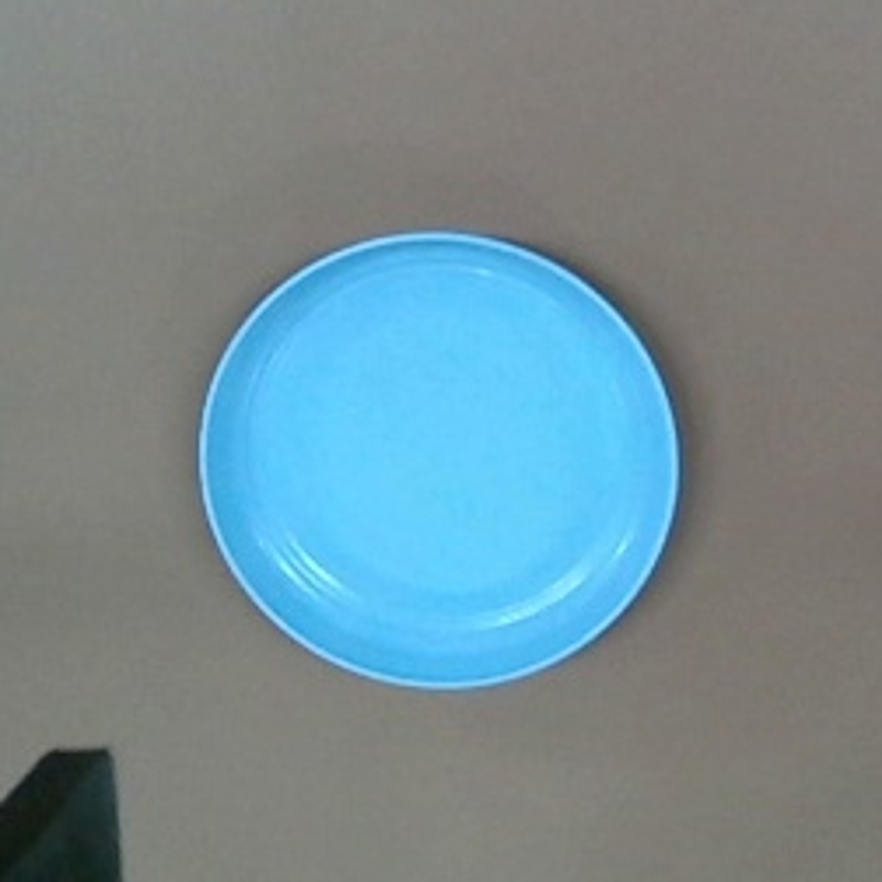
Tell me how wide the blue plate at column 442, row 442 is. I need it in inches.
That'd be about 7.9 in.
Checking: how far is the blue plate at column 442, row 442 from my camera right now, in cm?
It's roughly 57.6 cm from the lens.
